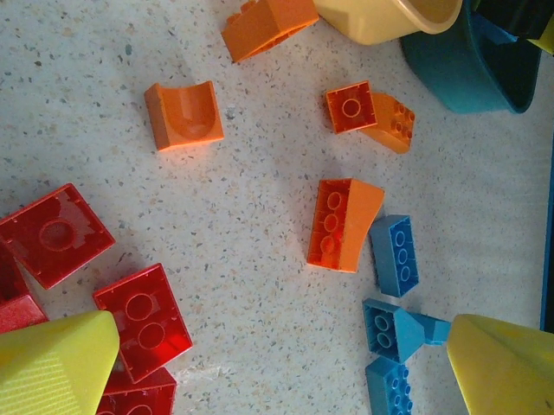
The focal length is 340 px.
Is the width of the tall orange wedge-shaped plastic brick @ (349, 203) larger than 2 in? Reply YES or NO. NO
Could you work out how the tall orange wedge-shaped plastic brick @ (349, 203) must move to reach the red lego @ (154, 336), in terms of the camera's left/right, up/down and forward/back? left 4.2 in, then down 2.5 in, then back 2.7 in
